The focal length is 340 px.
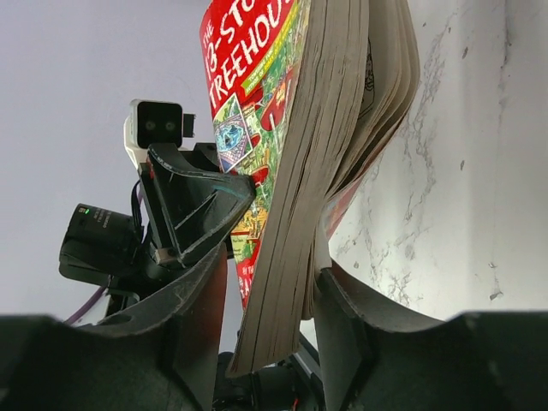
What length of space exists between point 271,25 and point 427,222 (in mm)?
187

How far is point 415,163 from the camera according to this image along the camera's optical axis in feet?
0.915

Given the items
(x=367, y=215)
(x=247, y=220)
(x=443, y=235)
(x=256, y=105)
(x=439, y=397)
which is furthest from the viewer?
(x=367, y=215)

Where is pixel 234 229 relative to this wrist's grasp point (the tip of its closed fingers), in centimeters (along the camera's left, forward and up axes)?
(2.3, 6.8, 0.5)

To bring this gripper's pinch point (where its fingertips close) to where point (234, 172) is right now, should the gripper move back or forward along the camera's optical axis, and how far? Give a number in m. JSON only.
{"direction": "forward", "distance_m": 0.062}

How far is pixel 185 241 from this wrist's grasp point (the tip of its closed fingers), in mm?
105

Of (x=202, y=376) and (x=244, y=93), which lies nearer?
(x=202, y=376)

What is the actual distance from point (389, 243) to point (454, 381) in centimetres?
29.1

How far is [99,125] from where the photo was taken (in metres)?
0.723

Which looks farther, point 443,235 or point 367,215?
point 367,215

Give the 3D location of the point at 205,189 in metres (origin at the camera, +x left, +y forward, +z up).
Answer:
(0.045, 0.230, 0.011)

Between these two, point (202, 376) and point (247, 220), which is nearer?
point (202, 376)

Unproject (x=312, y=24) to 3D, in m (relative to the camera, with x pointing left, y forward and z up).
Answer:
(-0.014, 0.116, 0.063)

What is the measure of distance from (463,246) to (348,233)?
0.548 ft

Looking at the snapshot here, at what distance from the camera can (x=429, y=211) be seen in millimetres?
261

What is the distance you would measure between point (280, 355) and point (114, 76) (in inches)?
30.38

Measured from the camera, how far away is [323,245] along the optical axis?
0.128 metres

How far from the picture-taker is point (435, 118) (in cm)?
25.7

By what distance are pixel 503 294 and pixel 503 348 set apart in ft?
0.672

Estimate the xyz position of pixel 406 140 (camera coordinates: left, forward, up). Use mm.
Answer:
(-117, 291, 57)

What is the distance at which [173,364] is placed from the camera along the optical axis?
62mm

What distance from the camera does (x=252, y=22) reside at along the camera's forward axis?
176mm

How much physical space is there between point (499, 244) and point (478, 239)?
0.051 feet

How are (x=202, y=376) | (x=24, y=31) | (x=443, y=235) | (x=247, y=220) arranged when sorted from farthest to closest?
(x=24, y=31) → (x=443, y=235) → (x=247, y=220) → (x=202, y=376)

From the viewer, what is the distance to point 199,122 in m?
0.778

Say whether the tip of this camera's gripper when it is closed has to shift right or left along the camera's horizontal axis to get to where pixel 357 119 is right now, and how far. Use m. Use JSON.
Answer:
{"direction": "right", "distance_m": 0.034}

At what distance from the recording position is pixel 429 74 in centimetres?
26.5
